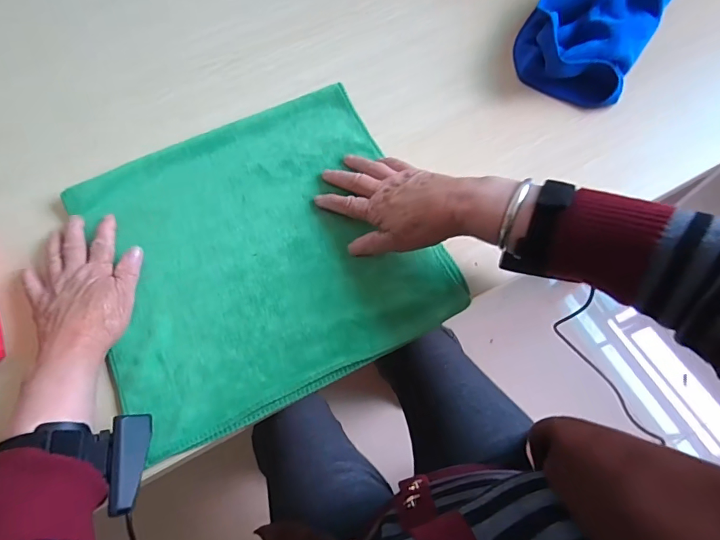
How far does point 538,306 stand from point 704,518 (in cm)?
67.6

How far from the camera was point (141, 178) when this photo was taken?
0.47m

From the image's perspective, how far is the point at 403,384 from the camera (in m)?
0.66

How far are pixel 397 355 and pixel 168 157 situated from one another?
41.7 centimetres

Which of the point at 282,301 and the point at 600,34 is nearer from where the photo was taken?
the point at 282,301

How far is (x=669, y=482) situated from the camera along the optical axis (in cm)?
19.1

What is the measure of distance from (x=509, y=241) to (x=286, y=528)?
423 mm

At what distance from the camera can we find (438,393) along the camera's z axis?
597mm

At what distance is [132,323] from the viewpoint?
1.348ft

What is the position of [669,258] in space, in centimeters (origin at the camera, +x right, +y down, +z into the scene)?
(19.1, -0.7, 26.7)

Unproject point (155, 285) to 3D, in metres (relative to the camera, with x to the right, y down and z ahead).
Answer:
(-0.200, 0.015, 0.421)

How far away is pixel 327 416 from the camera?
2.146 ft

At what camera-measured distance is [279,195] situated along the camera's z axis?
461mm

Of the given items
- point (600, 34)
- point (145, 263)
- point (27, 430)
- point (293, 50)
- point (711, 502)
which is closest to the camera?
point (711, 502)

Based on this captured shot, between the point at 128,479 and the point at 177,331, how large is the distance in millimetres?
129

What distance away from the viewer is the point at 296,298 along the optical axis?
413mm

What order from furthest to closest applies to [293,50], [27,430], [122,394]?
1. [293,50]
2. [122,394]
3. [27,430]

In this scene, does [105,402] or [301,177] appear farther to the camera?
[301,177]

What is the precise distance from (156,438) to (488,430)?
0.38 meters

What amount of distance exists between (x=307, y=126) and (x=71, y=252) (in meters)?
0.28

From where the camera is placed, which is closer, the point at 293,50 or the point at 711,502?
the point at 711,502

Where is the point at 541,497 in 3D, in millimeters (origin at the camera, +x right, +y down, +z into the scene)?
(101, 127, 240)

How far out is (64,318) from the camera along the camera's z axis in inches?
14.41
